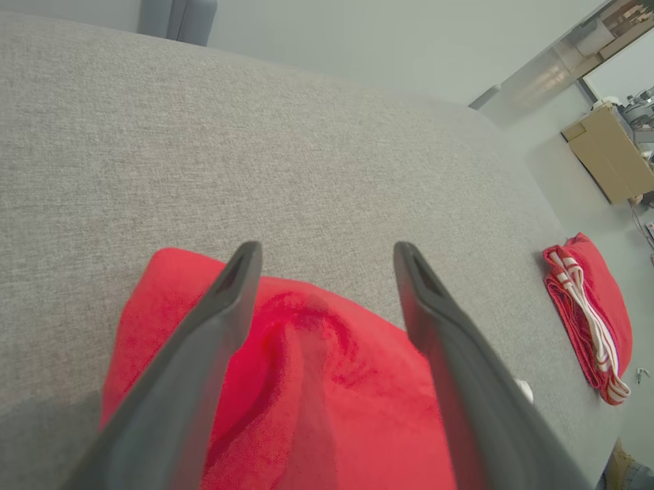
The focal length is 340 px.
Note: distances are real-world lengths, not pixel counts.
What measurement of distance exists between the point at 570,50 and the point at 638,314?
3.57 meters

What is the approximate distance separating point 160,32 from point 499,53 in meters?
0.83

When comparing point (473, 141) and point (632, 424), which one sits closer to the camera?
point (473, 141)

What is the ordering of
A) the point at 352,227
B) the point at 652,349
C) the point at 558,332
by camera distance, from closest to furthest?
the point at 352,227 → the point at 558,332 → the point at 652,349

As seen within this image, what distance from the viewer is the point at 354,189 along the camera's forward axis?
0.26 metres

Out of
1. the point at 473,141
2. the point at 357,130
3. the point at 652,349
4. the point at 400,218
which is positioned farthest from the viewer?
the point at 652,349

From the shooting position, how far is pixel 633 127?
7.714 feet

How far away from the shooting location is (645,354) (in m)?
1.51

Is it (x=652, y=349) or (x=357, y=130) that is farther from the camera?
(x=652, y=349)

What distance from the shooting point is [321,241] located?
0.22 metres

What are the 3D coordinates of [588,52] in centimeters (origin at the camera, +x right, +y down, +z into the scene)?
(291.5, -214.9, 358.2)

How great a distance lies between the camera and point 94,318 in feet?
0.45

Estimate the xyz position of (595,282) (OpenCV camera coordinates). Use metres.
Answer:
(0.323, 0.045, 0.402)

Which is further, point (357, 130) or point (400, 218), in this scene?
point (357, 130)

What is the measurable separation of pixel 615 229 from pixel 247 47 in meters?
2.43

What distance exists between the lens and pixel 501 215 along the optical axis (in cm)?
38.7

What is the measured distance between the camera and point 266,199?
0.21 meters

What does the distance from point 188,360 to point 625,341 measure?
0.52 m

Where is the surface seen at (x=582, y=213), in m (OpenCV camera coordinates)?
(1.382, -0.172, 1.804)

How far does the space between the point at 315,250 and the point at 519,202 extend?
1.149ft

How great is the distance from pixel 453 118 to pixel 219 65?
1.067 feet

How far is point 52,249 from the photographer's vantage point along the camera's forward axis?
137mm

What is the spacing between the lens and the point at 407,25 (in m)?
0.66
